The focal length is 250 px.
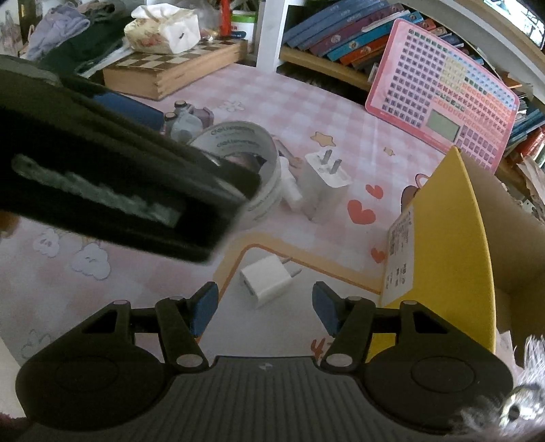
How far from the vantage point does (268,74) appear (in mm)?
436

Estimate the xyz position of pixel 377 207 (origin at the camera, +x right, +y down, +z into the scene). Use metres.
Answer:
(0.125, -0.021, 0.261)

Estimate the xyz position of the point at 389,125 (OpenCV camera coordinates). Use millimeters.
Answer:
(226, -183, 392)

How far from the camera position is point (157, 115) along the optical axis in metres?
0.15

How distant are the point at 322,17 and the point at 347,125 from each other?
28.1 cm

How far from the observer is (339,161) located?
0.639 ft

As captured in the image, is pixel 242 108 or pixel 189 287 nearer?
pixel 189 287

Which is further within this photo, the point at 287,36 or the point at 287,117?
the point at 287,36

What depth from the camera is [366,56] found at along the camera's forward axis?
0.41 metres

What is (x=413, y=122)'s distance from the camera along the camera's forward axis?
380mm

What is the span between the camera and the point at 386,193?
0.912ft

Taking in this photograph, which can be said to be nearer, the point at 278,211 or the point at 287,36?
the point at 278,211

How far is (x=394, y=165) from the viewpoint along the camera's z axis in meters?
0.32

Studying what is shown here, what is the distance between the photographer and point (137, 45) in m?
0.33

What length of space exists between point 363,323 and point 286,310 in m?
0.11

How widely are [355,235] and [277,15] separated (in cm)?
42.5

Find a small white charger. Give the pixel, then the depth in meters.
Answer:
(267, 281), 0.168 meters

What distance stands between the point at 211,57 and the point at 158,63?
10.7cm
